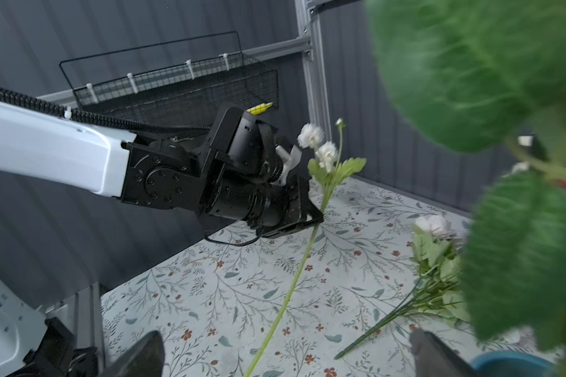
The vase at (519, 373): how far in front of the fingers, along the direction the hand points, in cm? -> 3.0 cm
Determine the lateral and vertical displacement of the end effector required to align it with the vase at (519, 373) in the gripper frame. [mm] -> 127 mm to the right; 62 mm down
